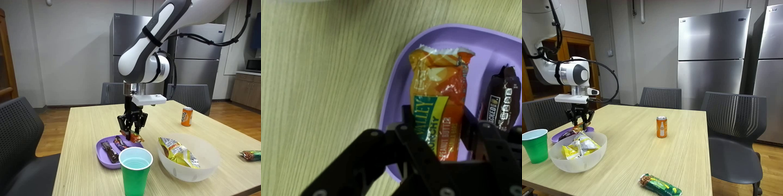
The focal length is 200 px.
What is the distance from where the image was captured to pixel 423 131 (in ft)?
0.479

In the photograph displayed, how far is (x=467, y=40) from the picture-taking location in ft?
0.687

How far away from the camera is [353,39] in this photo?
210 mm

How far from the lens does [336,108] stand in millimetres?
226

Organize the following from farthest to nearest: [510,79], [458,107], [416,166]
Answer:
[510,79] → [458,107] → [416,166]

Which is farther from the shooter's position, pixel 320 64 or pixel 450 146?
pixel 320 64

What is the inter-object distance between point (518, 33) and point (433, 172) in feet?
0.715

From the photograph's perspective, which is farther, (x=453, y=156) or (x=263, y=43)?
(x=263, y=43)

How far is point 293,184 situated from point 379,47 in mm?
193

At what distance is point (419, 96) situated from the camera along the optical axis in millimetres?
142

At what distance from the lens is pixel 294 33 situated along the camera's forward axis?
0.670ft

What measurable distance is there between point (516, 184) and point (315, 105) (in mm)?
201

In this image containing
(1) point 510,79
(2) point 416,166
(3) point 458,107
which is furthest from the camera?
(1) point 510,79

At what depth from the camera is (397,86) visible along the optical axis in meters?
0.216

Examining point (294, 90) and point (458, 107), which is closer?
point (458, 107)

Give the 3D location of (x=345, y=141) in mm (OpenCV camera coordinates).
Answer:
(-54, 52, 237)

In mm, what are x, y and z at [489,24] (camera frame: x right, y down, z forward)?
(109, -81, 216)

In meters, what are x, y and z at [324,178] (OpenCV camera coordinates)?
(-0.028, 0.034, 0.085)

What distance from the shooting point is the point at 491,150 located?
3.64 inches

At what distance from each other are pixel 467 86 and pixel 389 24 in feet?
0.371

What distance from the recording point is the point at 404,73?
0.213 metres

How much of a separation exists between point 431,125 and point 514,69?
151 mm

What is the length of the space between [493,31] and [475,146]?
12.5 centimetres
